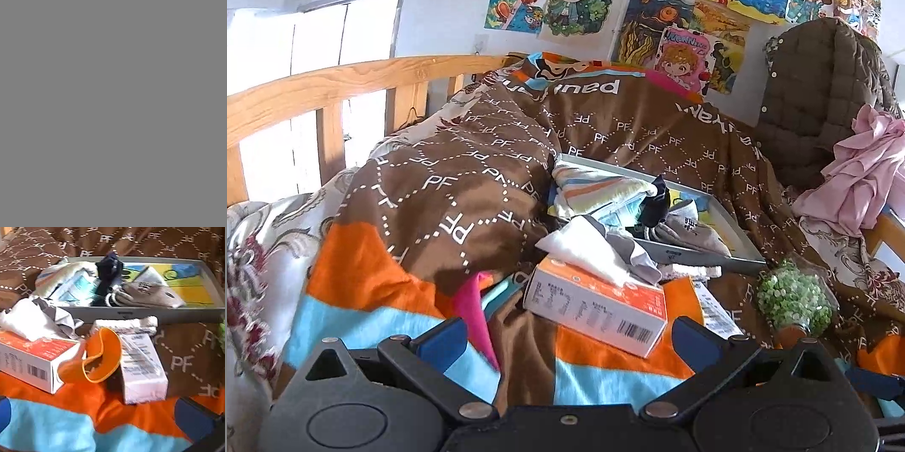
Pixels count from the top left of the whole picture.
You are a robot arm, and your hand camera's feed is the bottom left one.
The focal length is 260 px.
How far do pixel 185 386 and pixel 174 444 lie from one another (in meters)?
0.10

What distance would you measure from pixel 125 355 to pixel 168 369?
6.7cm

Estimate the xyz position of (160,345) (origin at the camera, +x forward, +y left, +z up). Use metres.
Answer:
(0.395, -0.075, -0.010)

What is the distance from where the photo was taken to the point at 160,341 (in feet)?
1.32

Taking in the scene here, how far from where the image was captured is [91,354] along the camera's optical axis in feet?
1.12

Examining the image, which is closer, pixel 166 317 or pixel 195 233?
pixel 166 317

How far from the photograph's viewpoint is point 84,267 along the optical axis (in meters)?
0.40

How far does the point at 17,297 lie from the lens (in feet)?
1.49

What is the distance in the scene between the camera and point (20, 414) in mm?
264

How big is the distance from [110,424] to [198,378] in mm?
139

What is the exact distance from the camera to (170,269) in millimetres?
610

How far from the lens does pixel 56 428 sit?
245 mm

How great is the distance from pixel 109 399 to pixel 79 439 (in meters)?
0.08

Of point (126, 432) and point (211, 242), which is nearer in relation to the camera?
point (126, 432)

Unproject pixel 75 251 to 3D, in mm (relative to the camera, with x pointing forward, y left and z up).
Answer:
(710, 105, 257)

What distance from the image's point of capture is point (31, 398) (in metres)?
0.29

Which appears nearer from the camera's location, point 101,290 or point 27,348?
point 27,348
